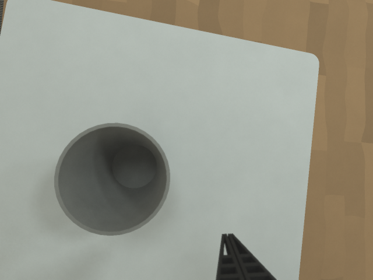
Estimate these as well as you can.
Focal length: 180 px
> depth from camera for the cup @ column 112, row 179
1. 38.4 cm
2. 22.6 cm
2.
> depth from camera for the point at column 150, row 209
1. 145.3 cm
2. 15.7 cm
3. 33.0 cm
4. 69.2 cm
2.
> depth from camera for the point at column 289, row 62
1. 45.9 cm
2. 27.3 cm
2.
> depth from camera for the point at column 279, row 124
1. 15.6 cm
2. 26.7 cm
2.
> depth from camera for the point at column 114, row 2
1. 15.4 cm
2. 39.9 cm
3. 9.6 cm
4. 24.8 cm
4.
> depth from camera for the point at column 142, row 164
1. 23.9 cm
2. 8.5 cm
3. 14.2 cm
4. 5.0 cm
1.
